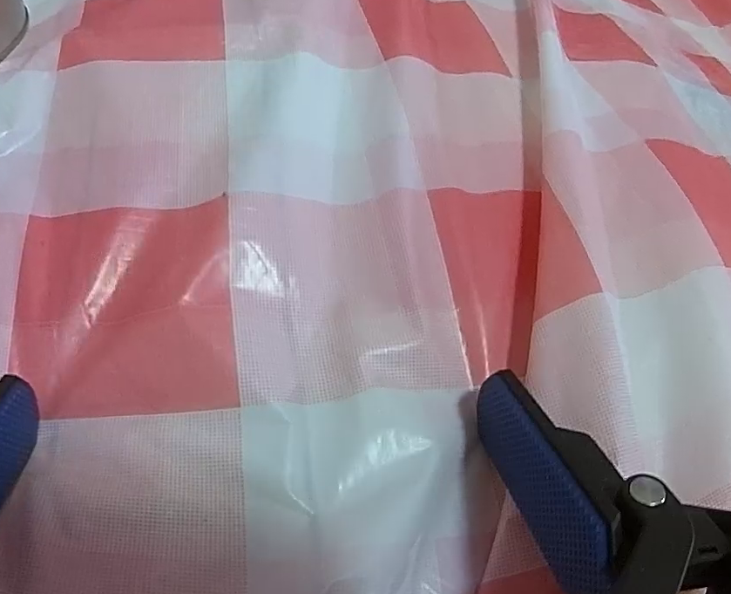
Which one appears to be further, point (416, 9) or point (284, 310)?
point (416, 9)

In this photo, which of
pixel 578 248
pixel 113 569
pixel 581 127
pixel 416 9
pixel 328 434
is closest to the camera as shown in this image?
pixel 113 569

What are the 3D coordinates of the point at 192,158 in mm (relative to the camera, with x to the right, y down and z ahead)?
(-46, -37, 134)

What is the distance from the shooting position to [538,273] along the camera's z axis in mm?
135

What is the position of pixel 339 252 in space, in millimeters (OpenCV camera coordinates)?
(-6, -11, 129)

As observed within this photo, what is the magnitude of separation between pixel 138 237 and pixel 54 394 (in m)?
0.044

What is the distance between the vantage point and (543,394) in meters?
0.117

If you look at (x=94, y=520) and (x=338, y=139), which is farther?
(x=338, y=139)

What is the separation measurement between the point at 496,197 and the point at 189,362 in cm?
9.5

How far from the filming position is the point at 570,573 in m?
0.075

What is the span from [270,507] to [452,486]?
0.119 feet

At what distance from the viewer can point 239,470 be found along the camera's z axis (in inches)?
3.90

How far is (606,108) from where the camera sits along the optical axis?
168 millimetres

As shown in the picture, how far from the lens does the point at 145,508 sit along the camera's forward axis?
0.293ft

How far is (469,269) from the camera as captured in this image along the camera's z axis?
0.441 ft

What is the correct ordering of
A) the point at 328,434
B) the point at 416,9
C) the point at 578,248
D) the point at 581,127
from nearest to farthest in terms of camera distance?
the point at 328,434
the point at 578,248
the point at 581,127
the point at 416,9

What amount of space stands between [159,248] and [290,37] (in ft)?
0.305

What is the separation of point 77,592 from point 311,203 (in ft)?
0.343

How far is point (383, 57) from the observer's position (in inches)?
6.76

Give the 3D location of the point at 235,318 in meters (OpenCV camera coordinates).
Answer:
(-0.028, 0.005, 0.116)

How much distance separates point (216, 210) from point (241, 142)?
24mm

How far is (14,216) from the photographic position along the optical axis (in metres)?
0.117

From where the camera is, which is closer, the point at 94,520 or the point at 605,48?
the point at 94,520
